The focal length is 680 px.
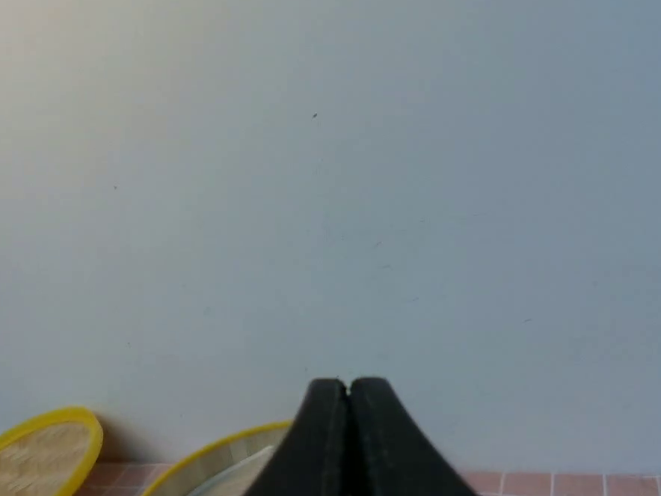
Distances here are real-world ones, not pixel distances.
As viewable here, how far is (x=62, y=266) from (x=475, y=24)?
52.9cm

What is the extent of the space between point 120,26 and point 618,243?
1.651 ft

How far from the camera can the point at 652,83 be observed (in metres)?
0.537

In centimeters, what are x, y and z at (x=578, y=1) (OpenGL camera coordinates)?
(19.2, 19.1, -53.1)

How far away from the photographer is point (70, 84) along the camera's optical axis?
27.54 inches

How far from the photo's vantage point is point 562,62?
0.550 m

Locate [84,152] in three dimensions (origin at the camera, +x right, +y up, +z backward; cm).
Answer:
(-26.3, 10.1, -72.4)

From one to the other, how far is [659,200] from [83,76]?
0.555 metres

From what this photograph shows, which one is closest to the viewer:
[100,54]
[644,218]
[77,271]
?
[644,218]

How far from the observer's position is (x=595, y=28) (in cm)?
53.5

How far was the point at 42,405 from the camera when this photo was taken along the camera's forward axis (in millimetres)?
879

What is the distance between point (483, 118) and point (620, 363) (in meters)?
0.260

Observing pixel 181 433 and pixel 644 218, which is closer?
pixel 644 218

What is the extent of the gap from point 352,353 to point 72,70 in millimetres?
409

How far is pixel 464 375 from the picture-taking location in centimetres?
68.1

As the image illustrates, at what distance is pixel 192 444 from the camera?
83.2 centimetres

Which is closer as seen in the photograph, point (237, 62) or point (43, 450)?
point (237, 62)

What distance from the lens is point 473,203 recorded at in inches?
24.22

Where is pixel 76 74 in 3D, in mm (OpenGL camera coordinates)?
(-259, 177, -693)

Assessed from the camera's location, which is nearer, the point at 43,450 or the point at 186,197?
the point at 186,197

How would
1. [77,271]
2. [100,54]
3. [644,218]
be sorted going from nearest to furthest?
[644,218]
[100,54]
[77,271]

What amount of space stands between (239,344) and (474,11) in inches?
16.61

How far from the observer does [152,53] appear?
65.8 centimetres
